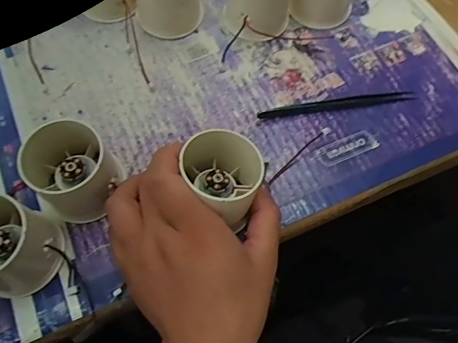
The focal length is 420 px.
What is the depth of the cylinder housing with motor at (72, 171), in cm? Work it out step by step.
Edges: (26, 139), (105, 215)
Physical size across the view ≈ 7.1 cm
Size in pixels = √((105 − 26)² + (215 − 139)²) = 110 px
Depth = focal length × physical size / size in pixels = 420 × 7.1 / 110 = 27.1 cm
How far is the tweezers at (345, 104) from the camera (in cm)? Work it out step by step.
Edges: (257, 116), (413, 93)
Physical size across the view ≈ 12.3 cm
Size in pixels = √((413 − 257)² + (116 − 93)²) = 158 px
Depth = focal length × physical size / size in pixels = 420 × 12.3 / 158 = 32.7 cm
